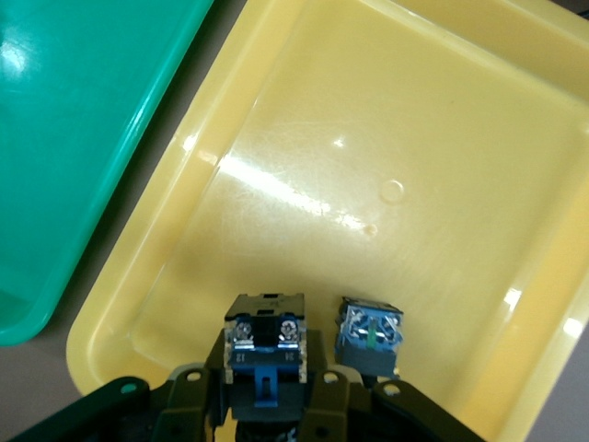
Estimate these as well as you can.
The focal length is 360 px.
how far away is the button near (265, 354) from the camera in this shot
I need it in m.
=> 0.117
Depth-wise, the surface at (162, 412) or the surface at (275, 20): which comes first?
=> surface at (162, 412)
quick q: the surface at (144, 268) under 0.13 meters from the cam? Answer yes or no.
=> No.
Could you check if the surface at (285, 65) is closer to the camera than 0.1 meters? Answer yes or no.
=> No.
Need depth of the surface at (35, 76) from the camera. I need it in m.
=> 0.232
I'd like to know the distance between the surface at (35, 76) and the button near (265, 354). I need it in m.
=> 0.242
Depth of the surface at (140, 219) from the viewer? I need it in m.
=> 0.207
